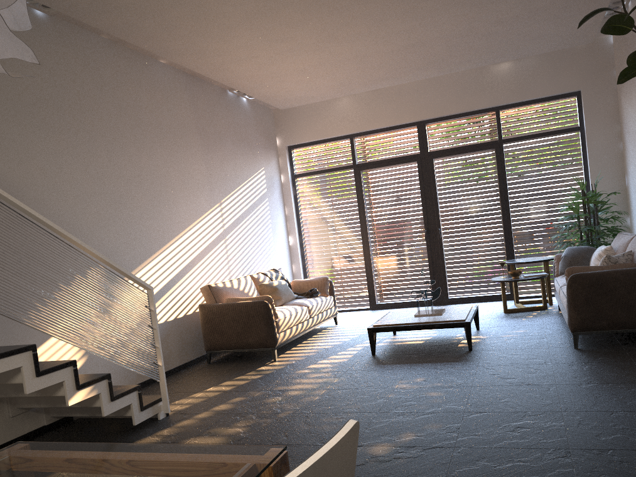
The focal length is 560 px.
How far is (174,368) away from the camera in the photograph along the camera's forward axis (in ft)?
19.9

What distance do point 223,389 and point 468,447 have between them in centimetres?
264

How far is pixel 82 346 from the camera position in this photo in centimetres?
363

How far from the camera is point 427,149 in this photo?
8.77 metres

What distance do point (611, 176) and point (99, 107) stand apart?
6.66m

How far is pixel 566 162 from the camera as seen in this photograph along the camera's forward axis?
8173 millimetres

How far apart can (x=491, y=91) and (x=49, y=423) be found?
7.15 meters

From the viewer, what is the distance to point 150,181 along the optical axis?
240 inches

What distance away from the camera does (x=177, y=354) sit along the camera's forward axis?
6161 mm

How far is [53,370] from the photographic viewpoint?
135 inches

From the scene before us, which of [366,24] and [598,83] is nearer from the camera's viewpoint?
[366,24]

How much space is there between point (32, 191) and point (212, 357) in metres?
2.99

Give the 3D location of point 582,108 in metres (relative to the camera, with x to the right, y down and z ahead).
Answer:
(3.75, -1.83, 7.98)

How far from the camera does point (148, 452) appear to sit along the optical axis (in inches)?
62.3

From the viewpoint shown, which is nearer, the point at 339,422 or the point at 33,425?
the point at 339,422

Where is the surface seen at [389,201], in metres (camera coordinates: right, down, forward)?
(1.16, -0.59, 9.09)

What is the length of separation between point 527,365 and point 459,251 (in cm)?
421

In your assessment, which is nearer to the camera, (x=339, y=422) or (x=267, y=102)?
(x=339, y=422)

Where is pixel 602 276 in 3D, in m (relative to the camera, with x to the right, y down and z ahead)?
(2.50, 0.33, 4.87)

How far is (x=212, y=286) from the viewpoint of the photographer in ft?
20.9

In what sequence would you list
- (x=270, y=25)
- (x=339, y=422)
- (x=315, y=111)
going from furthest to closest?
(x=315, y=111) → (x=270, y=25) → (x=339, y=422)

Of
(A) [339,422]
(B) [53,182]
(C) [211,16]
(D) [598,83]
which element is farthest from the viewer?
(D) [598,83]

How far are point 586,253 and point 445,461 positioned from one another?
448cm
